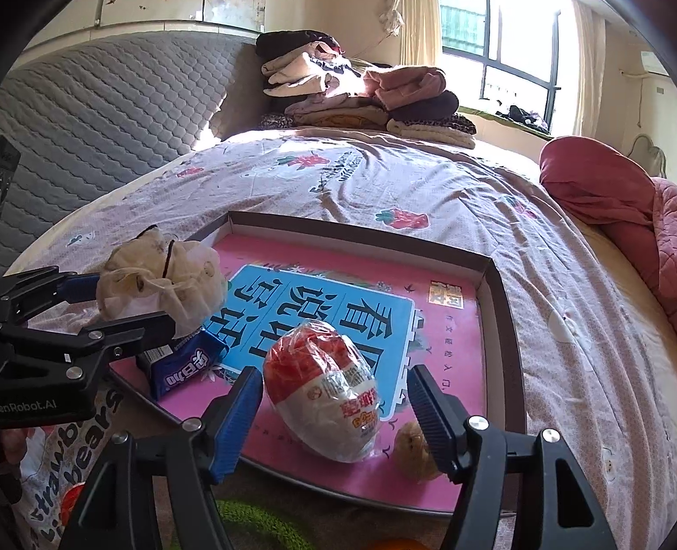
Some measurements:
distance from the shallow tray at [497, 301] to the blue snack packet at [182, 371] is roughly 24.6 cm
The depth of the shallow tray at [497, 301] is 19.9 cm.
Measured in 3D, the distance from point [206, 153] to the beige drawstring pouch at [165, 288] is 70.1 cm.
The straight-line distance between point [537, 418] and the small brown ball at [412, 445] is 11.0 cm.
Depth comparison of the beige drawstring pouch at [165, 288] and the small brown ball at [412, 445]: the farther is the beige drawstring pouch.
